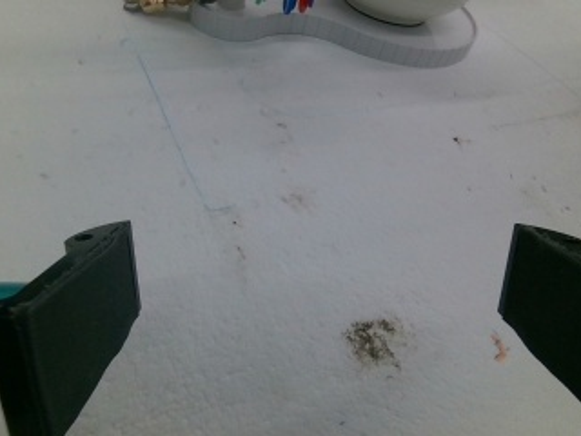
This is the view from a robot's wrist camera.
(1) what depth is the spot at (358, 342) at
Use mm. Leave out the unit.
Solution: 154
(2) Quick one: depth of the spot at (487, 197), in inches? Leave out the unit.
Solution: 8.9
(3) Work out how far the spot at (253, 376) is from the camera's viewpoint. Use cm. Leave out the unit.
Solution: 13.7
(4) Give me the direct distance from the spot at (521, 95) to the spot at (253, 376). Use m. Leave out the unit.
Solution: 0.306
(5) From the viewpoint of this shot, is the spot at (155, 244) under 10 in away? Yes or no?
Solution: Yes
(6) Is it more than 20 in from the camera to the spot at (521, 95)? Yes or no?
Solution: No
